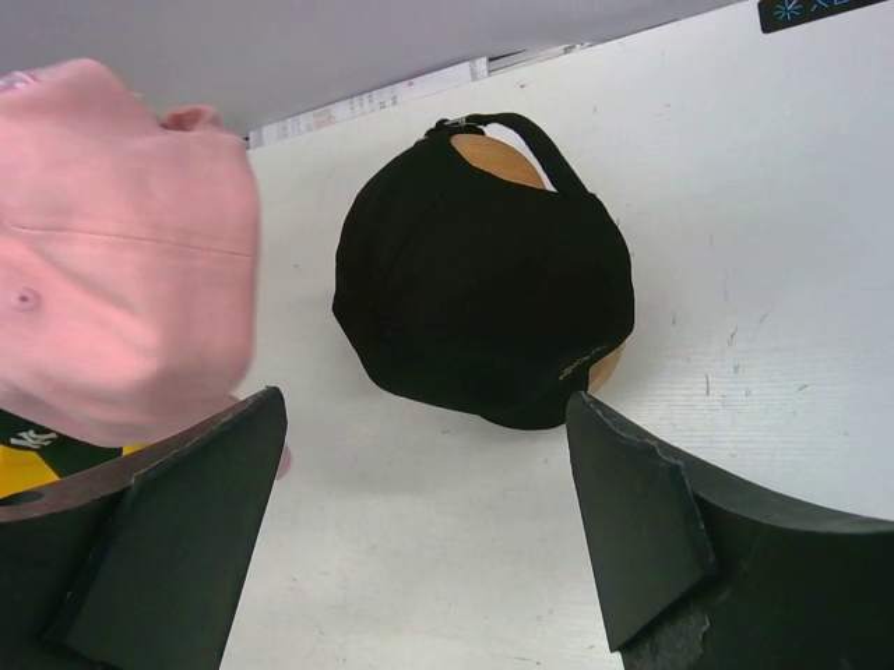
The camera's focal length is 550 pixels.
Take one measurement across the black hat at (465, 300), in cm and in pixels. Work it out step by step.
Actual size ~ 16.2 cm
Endpoints: (372, 378), (594, 195)
Size in pixels = sqrt((594 - 372)**2 + (378 - 195)**2) = 288 px
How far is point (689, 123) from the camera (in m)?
0.466
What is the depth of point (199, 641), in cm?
10.0
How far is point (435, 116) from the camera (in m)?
0.578
